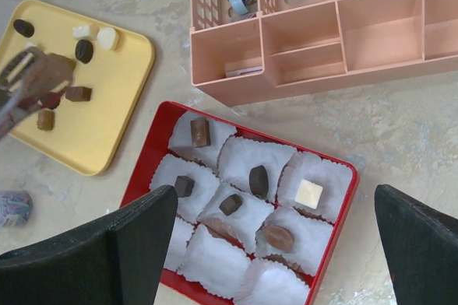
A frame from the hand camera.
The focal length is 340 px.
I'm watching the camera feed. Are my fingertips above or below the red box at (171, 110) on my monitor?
The fingertips appear below the red box at (171, 110) in the picture.
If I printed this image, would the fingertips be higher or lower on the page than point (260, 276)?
The fingertips are higher in the image.
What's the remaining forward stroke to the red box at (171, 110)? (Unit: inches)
The red box at (171, 110): 9.0 in.
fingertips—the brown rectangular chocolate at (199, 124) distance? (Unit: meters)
0.308 m in a straight line.
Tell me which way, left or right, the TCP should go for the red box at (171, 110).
Left for the red box at (171, 110).
